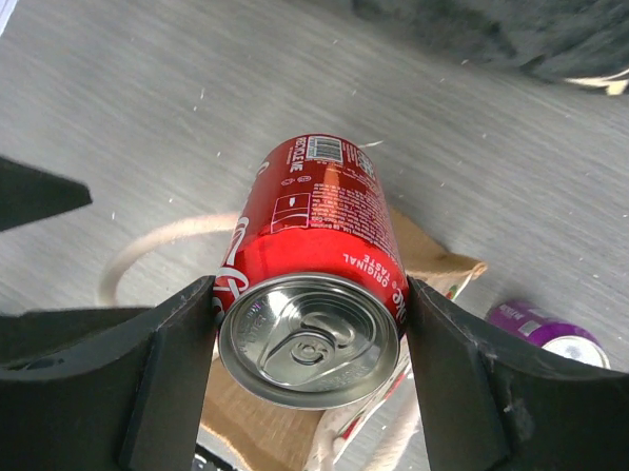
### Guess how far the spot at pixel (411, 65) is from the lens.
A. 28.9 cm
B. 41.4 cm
B

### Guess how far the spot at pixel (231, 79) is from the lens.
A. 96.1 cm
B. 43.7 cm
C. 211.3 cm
B

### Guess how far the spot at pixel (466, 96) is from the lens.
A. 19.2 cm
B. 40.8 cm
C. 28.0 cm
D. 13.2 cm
B

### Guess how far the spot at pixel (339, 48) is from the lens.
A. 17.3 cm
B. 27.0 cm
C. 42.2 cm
C

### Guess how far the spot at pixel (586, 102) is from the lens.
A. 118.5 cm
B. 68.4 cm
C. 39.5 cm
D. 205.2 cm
C

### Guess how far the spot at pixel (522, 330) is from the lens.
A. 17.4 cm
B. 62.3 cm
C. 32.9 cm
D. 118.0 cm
C

